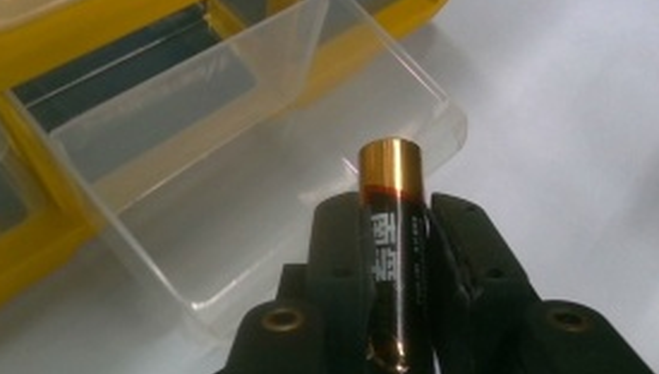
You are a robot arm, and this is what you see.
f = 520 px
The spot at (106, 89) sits 0.262 m from the camera.
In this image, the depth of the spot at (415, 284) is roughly 0.090 m.
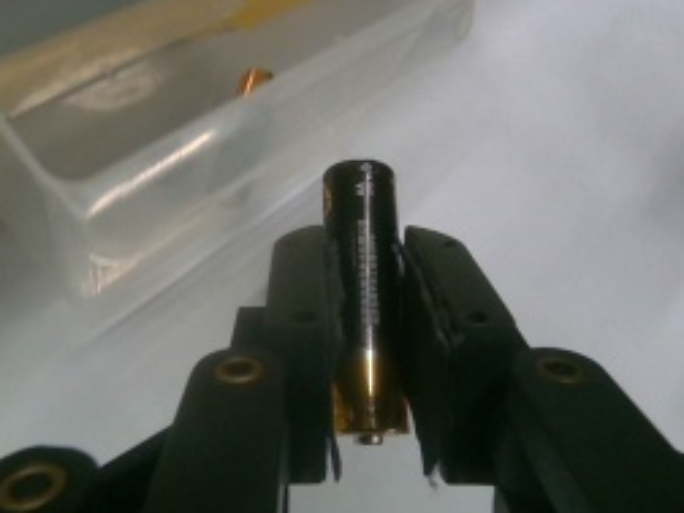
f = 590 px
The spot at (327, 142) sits 0.247 m from the camera.
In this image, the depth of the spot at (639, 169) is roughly 0.308 m.
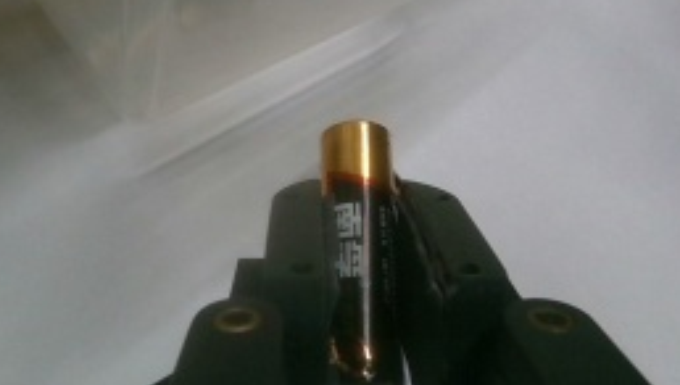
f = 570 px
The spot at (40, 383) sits 0.132 m from the camera.
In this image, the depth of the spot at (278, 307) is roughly 0.073 m.
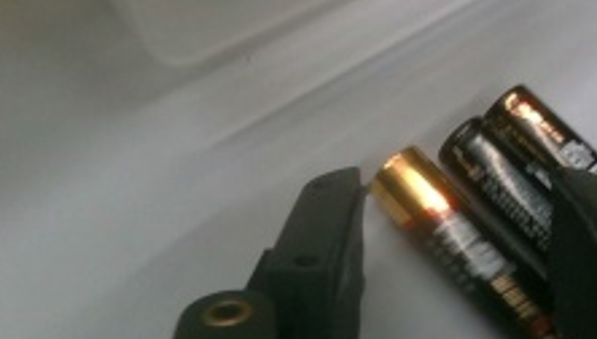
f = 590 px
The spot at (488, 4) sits 0.154 m from the camera.
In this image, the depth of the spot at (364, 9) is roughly 0.153 m.
